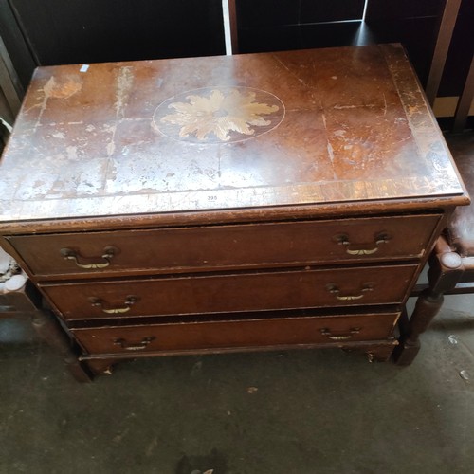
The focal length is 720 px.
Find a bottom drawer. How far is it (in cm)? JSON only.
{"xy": [237, 333], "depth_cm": 152.7}
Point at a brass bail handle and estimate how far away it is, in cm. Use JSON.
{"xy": [90, 260], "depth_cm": 129.1}
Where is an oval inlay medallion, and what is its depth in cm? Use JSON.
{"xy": [219, 115], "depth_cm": 133.8}
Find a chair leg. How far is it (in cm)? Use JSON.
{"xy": [429, 300], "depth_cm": 144.1}
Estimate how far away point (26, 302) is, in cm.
138.8
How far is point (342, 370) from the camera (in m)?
1.686
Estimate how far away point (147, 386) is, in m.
1.685
